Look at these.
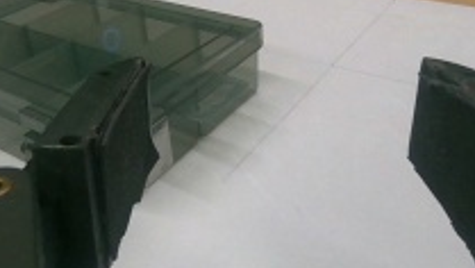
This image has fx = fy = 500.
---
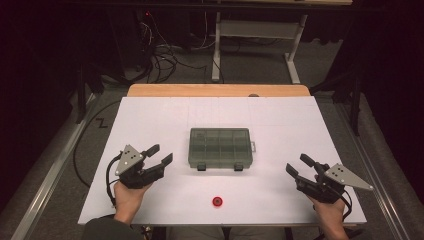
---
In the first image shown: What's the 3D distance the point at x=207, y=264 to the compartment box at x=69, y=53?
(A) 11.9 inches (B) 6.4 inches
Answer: (B)
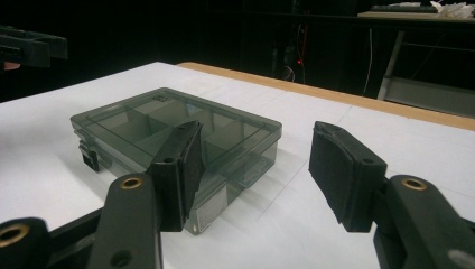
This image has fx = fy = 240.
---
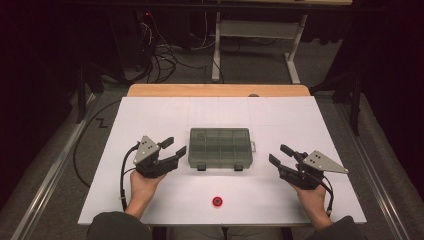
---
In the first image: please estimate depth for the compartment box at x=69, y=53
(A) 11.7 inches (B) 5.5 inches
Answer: (A)
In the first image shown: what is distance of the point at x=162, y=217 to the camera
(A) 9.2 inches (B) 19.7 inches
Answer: (A)
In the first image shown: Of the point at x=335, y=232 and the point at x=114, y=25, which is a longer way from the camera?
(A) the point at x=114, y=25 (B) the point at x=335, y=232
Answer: (A)
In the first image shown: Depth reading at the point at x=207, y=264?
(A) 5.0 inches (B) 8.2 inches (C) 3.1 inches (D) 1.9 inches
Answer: (B)
